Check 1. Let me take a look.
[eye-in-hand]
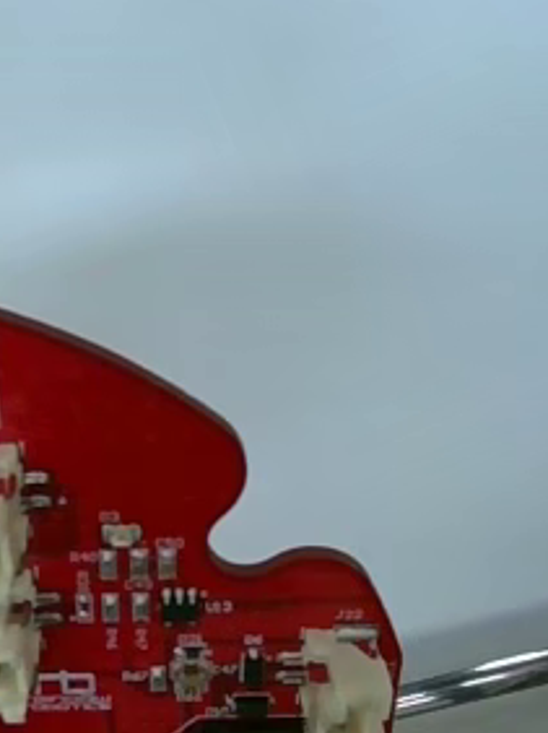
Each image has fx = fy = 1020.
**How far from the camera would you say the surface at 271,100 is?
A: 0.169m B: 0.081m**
A

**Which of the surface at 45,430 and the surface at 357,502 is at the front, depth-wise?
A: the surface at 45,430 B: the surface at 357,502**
A

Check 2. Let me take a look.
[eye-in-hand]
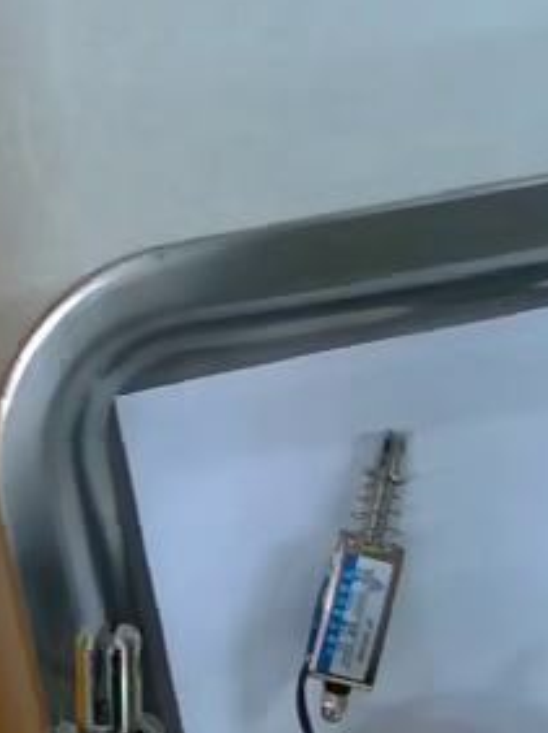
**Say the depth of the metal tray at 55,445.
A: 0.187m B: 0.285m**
A

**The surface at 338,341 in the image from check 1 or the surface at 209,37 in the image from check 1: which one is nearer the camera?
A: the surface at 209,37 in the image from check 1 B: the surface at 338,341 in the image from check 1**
A

